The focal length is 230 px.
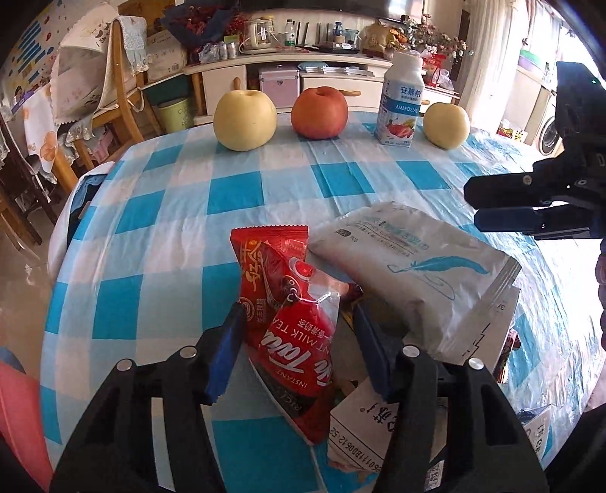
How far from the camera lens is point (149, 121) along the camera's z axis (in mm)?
1201

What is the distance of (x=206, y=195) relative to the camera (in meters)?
0.22

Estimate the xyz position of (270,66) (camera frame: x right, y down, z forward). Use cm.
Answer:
(-16.4, -101.9, 101.1)

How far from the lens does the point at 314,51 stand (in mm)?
988

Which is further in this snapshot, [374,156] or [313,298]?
[374,156]

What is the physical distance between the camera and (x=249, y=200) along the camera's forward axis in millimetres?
215

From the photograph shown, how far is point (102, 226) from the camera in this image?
19.7 centimetres

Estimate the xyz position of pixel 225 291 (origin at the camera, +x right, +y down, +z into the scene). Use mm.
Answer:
(-53, 31, 159)

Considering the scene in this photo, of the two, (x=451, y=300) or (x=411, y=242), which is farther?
(x=411, y=242)

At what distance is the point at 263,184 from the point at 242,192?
2.3cm

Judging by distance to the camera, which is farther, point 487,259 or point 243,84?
point 243,84

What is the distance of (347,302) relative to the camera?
0.13 meters

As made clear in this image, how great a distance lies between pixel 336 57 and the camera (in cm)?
96.0

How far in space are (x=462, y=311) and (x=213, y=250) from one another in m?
0.18

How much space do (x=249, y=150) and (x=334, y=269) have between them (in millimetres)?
199

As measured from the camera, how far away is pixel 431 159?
273 millimetres

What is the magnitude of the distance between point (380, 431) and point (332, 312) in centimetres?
6.1
